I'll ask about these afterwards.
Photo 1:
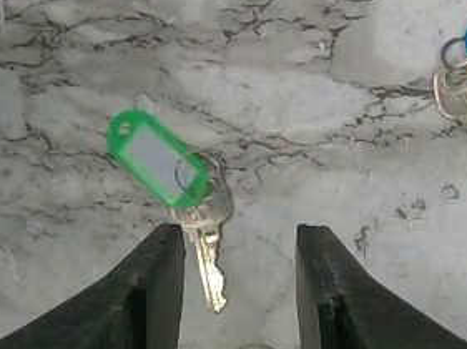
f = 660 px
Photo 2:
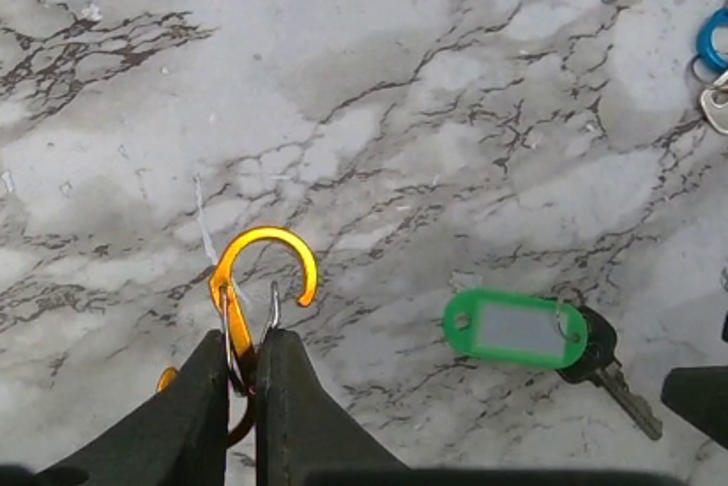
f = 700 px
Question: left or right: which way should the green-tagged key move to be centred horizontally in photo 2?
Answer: left

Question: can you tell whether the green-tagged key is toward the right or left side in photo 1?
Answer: left

